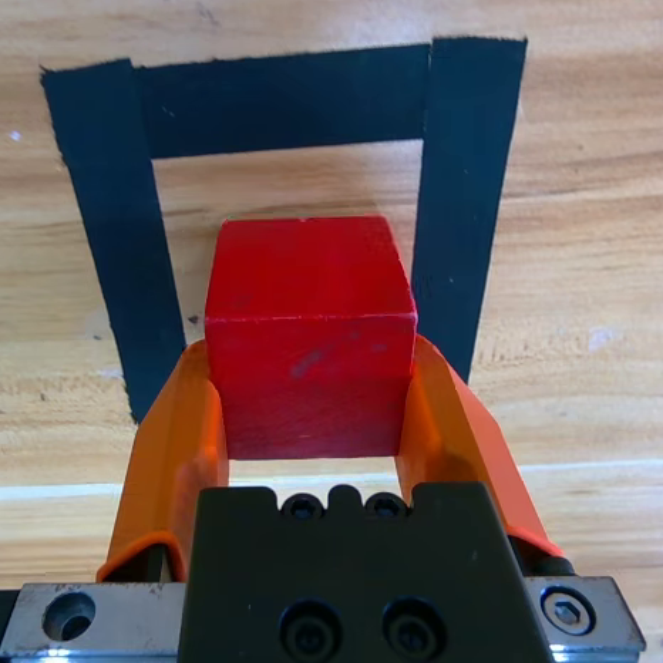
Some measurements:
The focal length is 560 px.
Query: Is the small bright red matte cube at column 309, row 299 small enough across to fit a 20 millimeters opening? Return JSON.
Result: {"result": false}
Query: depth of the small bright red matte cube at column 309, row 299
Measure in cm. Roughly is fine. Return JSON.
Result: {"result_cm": 11}
